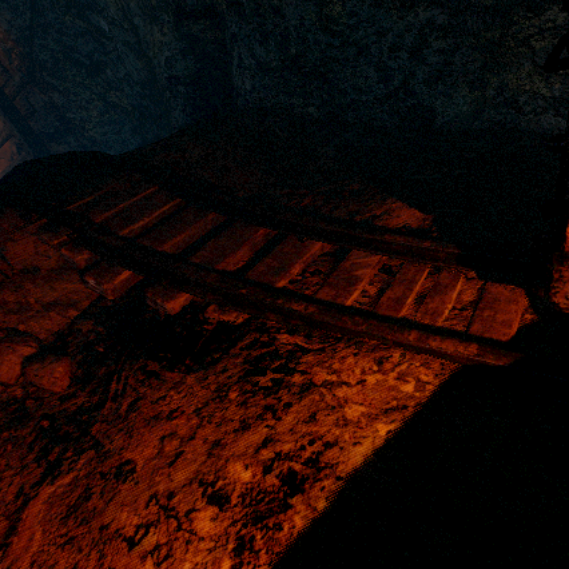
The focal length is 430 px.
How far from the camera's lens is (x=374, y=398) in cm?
151

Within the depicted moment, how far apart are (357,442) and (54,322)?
188 centimetres

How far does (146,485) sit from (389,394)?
0.86 metres

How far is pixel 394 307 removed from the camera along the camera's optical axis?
6.55 feet

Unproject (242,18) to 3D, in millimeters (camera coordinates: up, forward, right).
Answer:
(2517, 4144, -365)

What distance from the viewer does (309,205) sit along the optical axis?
3.19 m

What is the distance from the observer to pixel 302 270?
243cm

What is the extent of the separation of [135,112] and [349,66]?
3.54 m

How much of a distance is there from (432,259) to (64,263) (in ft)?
6.90

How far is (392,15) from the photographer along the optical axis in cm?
370

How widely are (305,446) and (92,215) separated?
213 cm

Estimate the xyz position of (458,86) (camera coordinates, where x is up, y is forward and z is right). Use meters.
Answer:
(1.83, 3.76, 1.62)

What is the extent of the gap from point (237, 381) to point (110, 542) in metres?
0.64

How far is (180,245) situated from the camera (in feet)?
9.22

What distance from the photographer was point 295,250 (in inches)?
100.0

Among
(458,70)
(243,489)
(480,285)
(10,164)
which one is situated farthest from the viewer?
(10,164)

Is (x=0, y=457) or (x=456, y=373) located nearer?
(x=456, y=373)

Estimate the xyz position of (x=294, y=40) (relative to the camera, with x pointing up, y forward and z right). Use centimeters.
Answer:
(228, 403, 12)

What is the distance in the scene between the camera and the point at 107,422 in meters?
1.81

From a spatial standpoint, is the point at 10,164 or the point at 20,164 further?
the point at 10,164

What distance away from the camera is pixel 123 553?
130cm

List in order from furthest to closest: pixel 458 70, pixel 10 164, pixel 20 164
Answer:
pixel 10 164 → pixel 20 164 → pixel 458 70

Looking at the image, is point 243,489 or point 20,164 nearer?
point 243,489
